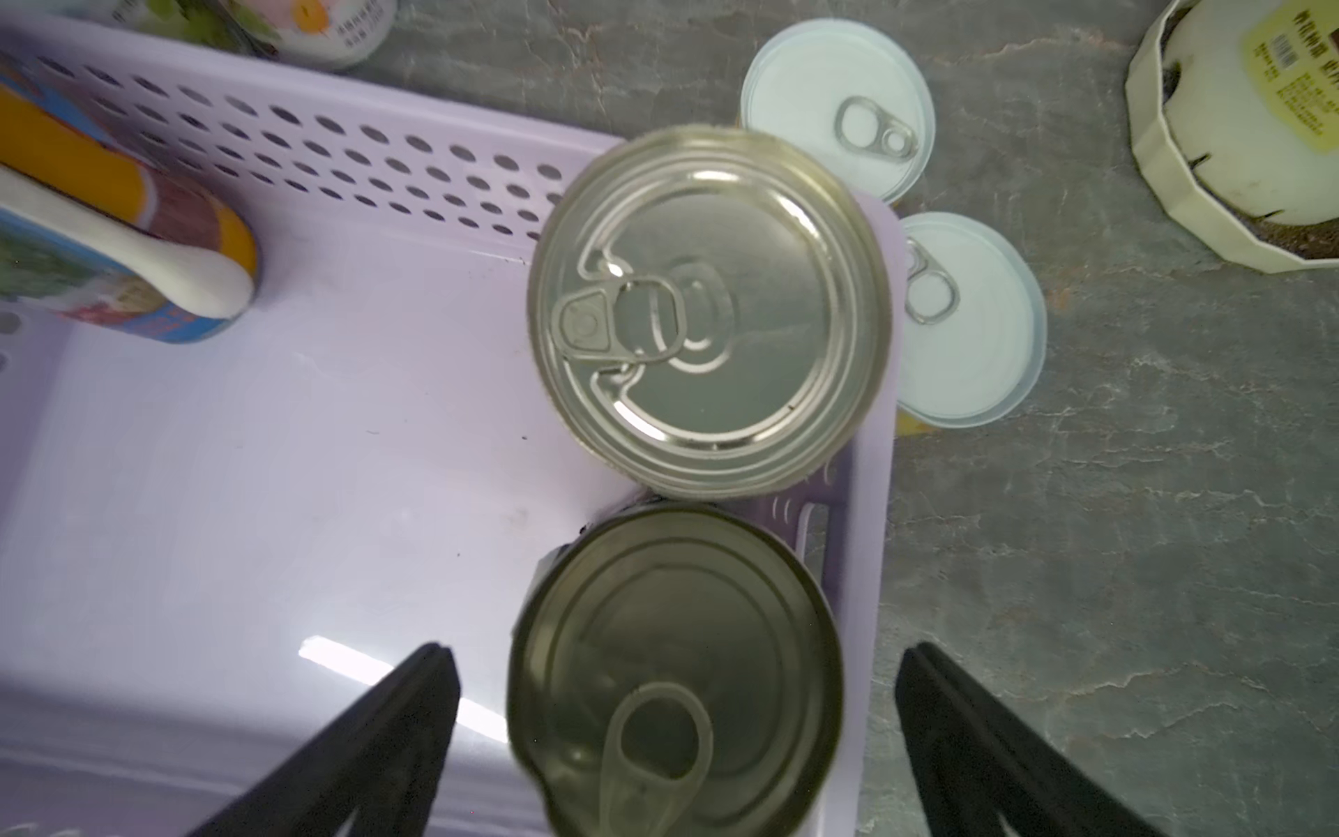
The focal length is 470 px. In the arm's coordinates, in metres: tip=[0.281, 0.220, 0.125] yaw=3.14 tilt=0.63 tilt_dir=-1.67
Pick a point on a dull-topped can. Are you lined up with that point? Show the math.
Dull-topped can: pixel (676, 669)
Where the gripper would land if it went straight down: (672, 664)
Gap right in the image: about 0.001 m
Gap up in the image: about -0.001 m
Image right, in the arm's axes = (cos(yaw), sin(yaw)) = (cos(3.14), sin(3.14)) = (-1.000, 0.002)
Image up, in the arm's axes = (-sin(yaw), cos(yaw)) = (-0.002, -1.000)
Move = gap right * image right + gap up * image up = 0.001 * (-1.000, 0.002) + (-0.001) * (-0.002, -1.000) = (-0.001, 0.001) m
Goal = tip + move = (0.281, 0.220) + (-0.001, 0.001) = (0.280, 0.221) m
Distance to move = sqrt((-0.001)^2 + 0.001^2) = 0.001 m
Lined up (within 0.02 m)? 0.001 < 0.02, so yes
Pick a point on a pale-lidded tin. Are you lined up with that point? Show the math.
Pale-lidded tin: pixel (713, 309)
Where the gripper would land if it went straight down: (672, 664)
Gap right in the image: about 0.008 m
Gap up in the image: about 0.073 m
Image right, in the arm's axes = (cos(yaw), sin(yaw)) = (cos(3.14), sin(3.14)) = (-1.000, 0.002)
Image up, in the arm's axes = (-sin(yaw), cos(yaw)) = (-0.002, -1.000)
Move = gap right * image right + gap up * image up = 0.008 * (-1.000, 0.002) + 0.073 * (-0.002, -1.000) = (-0.008, -0.073) m
Goal = tip + move = (0.281, 0.220) + (-0.008, -0.073) = (0.273, 0.147) m
Distance to move = sqrt((-0.008)^2 + (-0.073)^2) = 0.073 m
Lined up (within 0.02 m)? 0.073 >= 0.02, so no
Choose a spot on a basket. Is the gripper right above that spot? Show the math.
Basket: pixel (328, 472)
Where the gripper would land if it went straight down: (672, 664)
Gap right in the image: about -0.142 m
Gap up in the image: about 0.040 m
Image right, in the arm's axes = (cos(yaw), sin(yaw)) = (cos(3.14), sin(3.14)) = (-1.000, 0.002)
Image up, in the arm's axes = (-sin(yaw), cos(yaw)) = (-0.002, -1.000)
Move = gap right * image right + gap up * image up = -0.142 * (-1.000, 0.002) + 0.040 * (-0.002, -1.000) = (0.142, -0.040) m
Goal = tip + move = (0.281, 0.220) + (0.142, -0.040) = (0.423, 0.180) m
Distance to move = sqrt(0.142^2 + (-0.040)^2) = 0.148 m
Lined up (within 0.02 m)? 0.148 >= 0.02, so no
